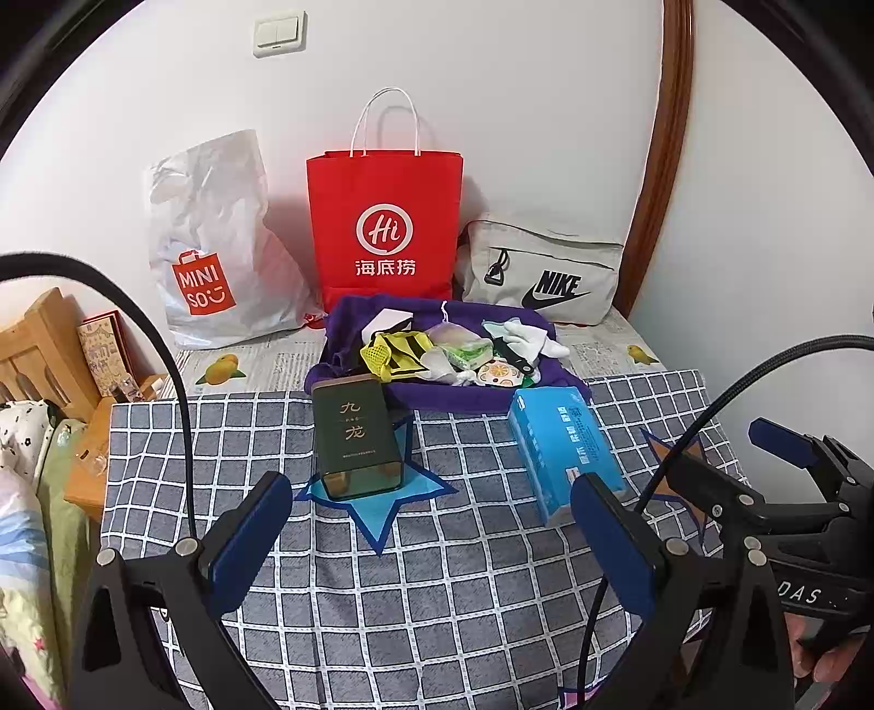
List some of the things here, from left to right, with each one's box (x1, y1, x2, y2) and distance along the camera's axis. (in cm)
1. white plastic bag: [148, 130, 322, 349], 37.8 cm
2. purple fabric basket: [305, 295, 590, 413], 51.2 cm
3. red paper bag: [307, 87, 463, 311], 45.7 cm
4. dark green box: [312, 374, 404, 500], 30.2 cm
5. white Nike bag: [456, 214, 623, 325], 54.5 cm
6. blue box: [508, 387, 627, 526], 33.4 cm

